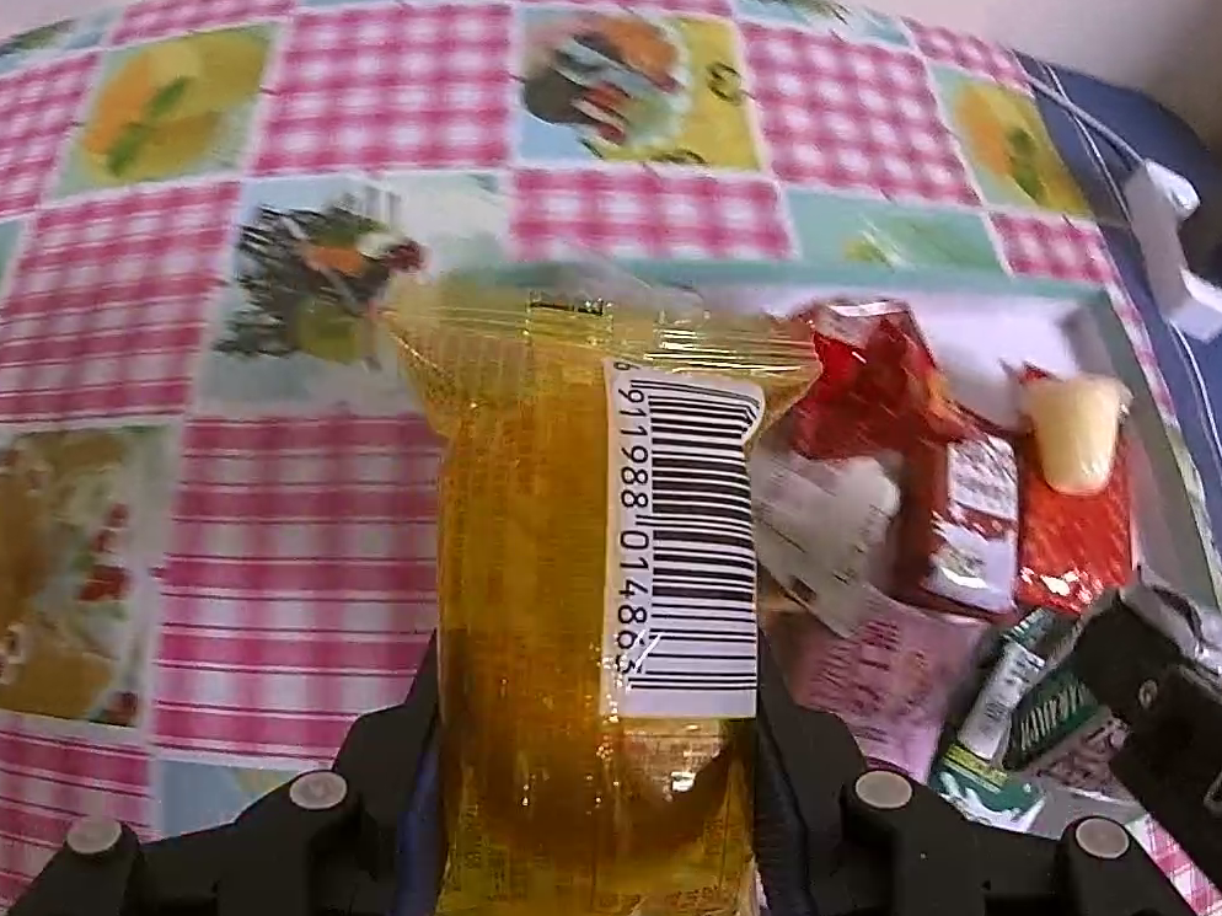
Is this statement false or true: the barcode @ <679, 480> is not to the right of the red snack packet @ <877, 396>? true
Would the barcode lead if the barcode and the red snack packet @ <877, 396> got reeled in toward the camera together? yes
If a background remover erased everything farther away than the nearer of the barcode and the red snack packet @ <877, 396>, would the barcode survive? yes
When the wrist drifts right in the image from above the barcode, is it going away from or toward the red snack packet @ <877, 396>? toward
